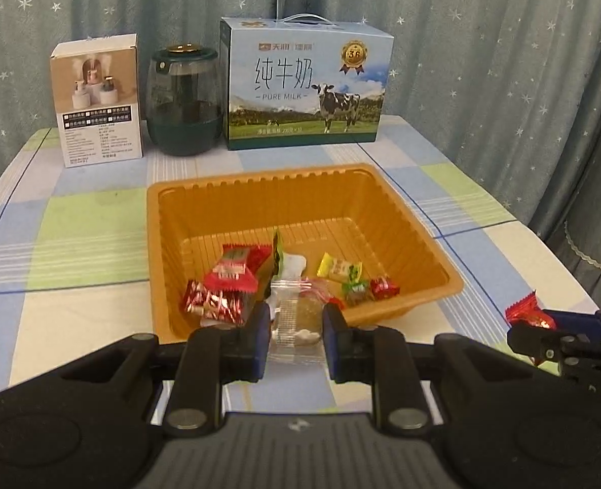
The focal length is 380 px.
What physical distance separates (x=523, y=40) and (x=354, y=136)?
0.74m

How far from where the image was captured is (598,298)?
1.16 meters

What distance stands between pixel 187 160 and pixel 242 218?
19.8 centimetres

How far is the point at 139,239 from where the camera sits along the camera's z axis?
0.42 metres

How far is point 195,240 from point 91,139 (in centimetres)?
26.9

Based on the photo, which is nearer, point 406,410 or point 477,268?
point 406,410

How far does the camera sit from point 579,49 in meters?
0.83

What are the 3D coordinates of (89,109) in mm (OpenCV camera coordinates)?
(-317, -198, 478)

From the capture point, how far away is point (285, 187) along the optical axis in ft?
1.44

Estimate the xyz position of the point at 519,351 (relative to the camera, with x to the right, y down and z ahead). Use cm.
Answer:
(13.3, 6.7, 19.6)

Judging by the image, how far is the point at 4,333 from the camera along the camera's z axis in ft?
0.95

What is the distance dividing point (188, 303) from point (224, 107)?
0.37 m

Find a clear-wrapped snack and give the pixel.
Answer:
[296, 322]

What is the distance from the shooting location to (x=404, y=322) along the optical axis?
1.237 ft

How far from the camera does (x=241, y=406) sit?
29.1cm

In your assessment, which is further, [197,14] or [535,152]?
[535,152]

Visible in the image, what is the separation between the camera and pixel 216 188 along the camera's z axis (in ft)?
1.35
